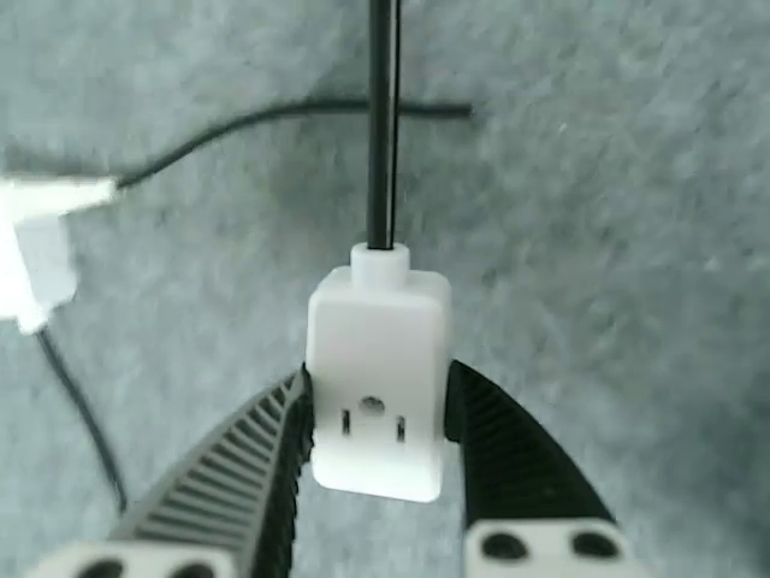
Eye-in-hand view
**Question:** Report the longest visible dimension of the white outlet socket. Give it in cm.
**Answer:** 5.6 centimeters end to end.

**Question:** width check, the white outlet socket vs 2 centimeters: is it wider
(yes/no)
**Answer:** Yes

